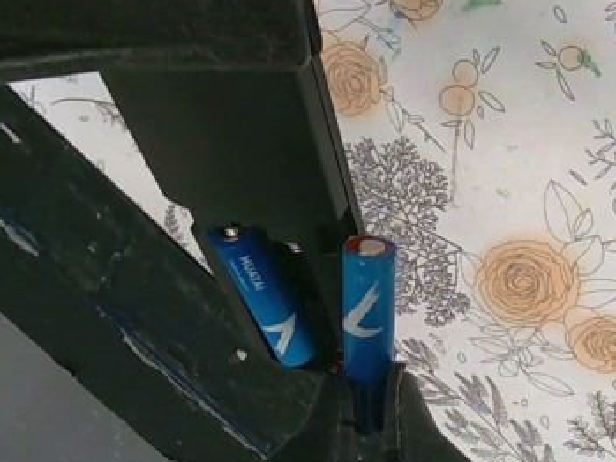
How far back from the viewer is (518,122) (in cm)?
24.8

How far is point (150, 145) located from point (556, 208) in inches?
6.88

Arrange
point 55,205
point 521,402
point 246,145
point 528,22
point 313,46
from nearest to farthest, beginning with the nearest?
point 313,46
point 246,145
point 528,22
point 521,402
point 55,205

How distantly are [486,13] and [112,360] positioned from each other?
260mm

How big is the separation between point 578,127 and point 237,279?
15.4 cm

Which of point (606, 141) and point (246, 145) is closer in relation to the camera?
point (246, 145)

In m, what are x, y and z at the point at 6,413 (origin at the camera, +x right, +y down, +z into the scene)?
(-0.184, 0.113, 0.435)

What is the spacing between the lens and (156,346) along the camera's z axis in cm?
36.3

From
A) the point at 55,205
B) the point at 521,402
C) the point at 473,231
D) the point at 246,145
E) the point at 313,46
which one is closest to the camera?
the point at 313,46

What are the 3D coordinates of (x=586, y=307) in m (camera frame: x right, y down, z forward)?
(0.111, 0.030, 0.265)

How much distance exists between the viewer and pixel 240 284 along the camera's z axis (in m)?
0.145

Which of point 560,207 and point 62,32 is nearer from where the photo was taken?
point 62,32

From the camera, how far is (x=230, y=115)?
0.115 meters

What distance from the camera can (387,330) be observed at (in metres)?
0.131

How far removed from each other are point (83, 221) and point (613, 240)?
242mm

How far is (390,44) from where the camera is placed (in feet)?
0.838

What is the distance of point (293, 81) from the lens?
10.5 centimetres

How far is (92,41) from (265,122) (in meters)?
0.027

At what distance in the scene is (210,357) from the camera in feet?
1.157

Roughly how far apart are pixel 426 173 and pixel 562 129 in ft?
0.175

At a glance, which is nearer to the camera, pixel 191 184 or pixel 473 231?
pixel 191 184

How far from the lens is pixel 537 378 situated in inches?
11.23

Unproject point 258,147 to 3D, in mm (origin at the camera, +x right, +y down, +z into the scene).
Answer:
(-8, -13, 117)
